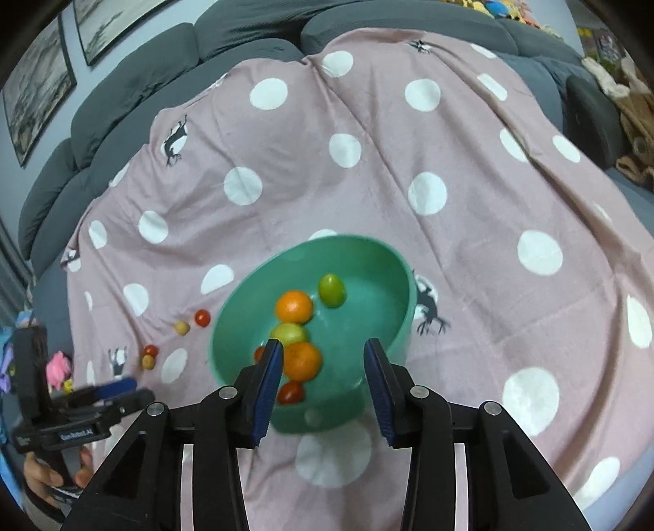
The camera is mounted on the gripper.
Give a pixel on a red tomato, and its distance along the optical axis in meters.
[291, 393], 0.219 m
Locate the green bowl and estimate the distance from the camera (meters).
[392, 286], 0.261 m
Is the separation between the spot at [244, 173] and the camera under 0.17 m?
no
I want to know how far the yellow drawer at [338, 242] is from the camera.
I don't see the yellow drawer anywhere in the frame.
Nearer to camera: the spot at [360, 255], or the spot at [283, 217]?
the spot at [360, 255]
